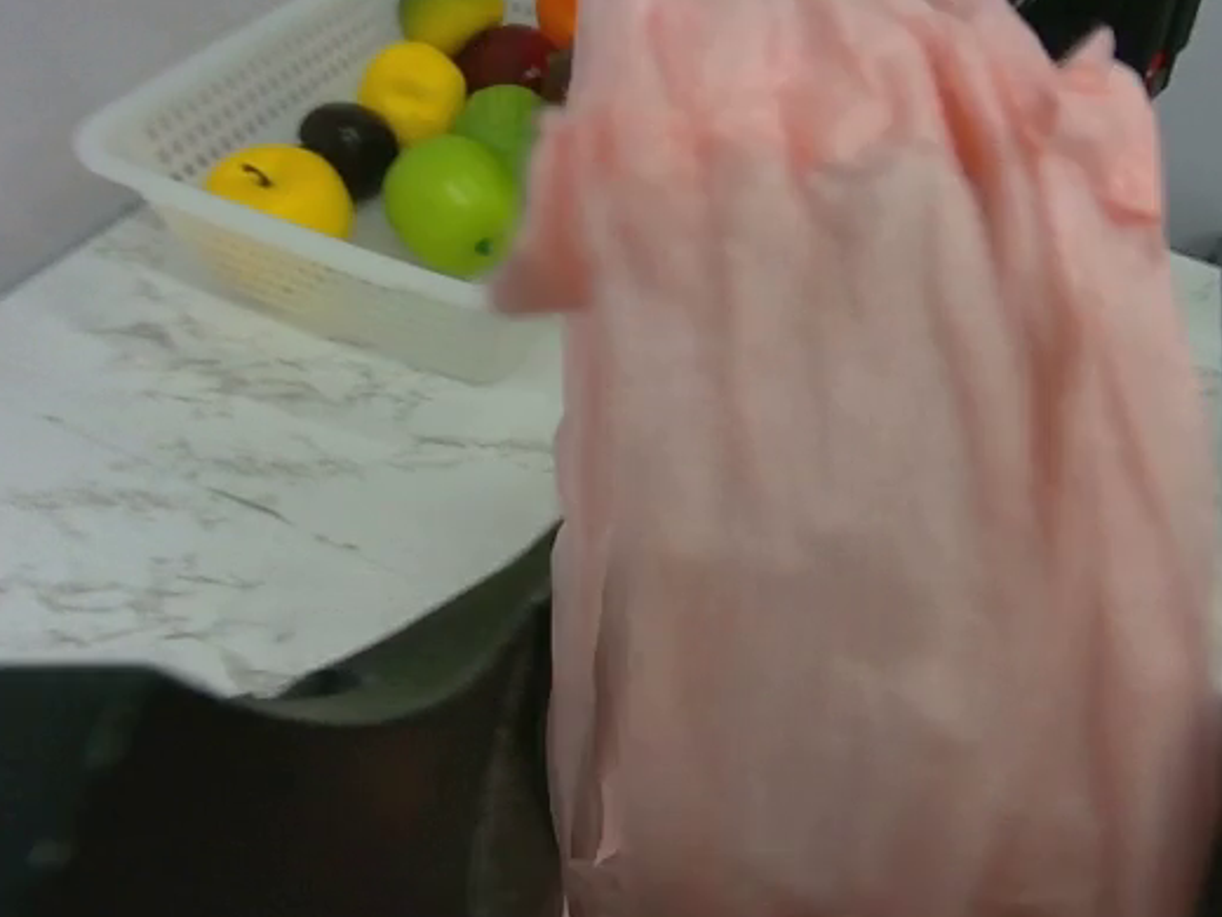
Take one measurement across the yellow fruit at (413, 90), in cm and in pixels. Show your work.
True span ≈ 6.1 cm
Opposite edges: (386, 118), (448, 56)
Span in pixels = sqrt((448 - 386)^2 + (118 - 56)^2) = 88 px
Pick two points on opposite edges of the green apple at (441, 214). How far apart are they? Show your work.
True span ≈ 7.5 cm
Opposite edges: (409, 247), (499, 157)
Span in pixels = sqrt((499 - 409)^2 + (247 - 157)^2) = 127 px
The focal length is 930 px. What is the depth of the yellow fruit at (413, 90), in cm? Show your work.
Depth = focal length * true span / span in pixels = 930 * 6.1 / 88 = 64.5 cm
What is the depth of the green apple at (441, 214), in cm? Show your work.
Depth = focal length * true span / span in pixels = 930 * 7.5 / 127 = 54.9 cm
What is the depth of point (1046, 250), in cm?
7.8
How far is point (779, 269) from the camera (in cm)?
7.8
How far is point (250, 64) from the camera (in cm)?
55.0
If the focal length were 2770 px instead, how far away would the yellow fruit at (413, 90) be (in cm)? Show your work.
Depth = focal length * true span / span in pixels = 2770 * 6.1 / 88 = 192.0 cm
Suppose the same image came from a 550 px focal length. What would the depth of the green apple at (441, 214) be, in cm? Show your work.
Depth = focal length * true span / span in pixels = 550 * 7.5 / 127 = 32.5 cm
